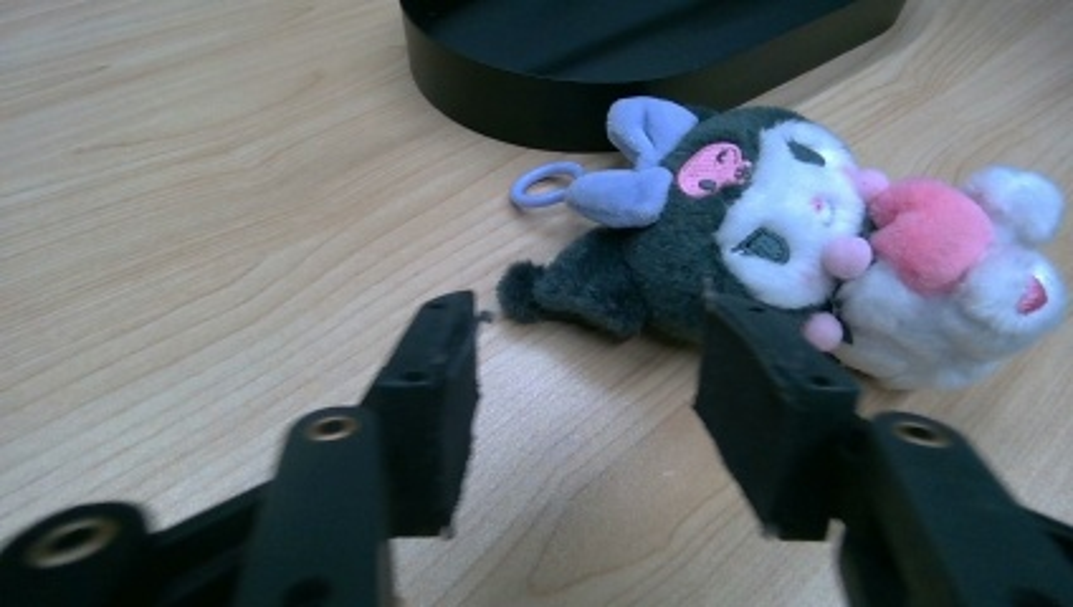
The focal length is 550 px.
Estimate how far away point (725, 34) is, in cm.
27.3
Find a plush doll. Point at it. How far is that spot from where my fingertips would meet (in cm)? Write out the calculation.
Where the fingertips would meet: pixel (583, 340), depth ~ 11.4 cm
Plush doll: pixel (955, 299), depth ~ 12.4 cm
Forward = object depth - fingertip depth = 12.4 - 11.4 = 1.0 cm
Right of the fingertips ~ 8.5 cm
Down from the fingertips ~ -0.8 cm
Straight-line distance = sqrt(forward**2 + right**2 + down**2) = sqrt(1.0**2 + 8.5**2 + (-0.8)**2) = 8.6 cm
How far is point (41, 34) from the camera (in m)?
0.257
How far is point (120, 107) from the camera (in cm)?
22.6
